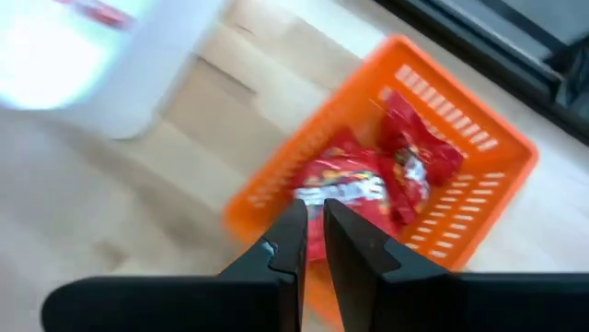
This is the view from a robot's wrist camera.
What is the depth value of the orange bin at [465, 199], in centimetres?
That's 19.2 centimetres.
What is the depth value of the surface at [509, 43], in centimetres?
That's 24.0 centimetres.
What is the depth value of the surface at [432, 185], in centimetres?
That's 21.3 centimetres.
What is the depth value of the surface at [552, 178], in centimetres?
That's 23.2 centimetres.
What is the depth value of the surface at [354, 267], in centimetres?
That's 7.8 centimetres.
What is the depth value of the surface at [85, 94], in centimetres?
That's 13.9 centimetres.
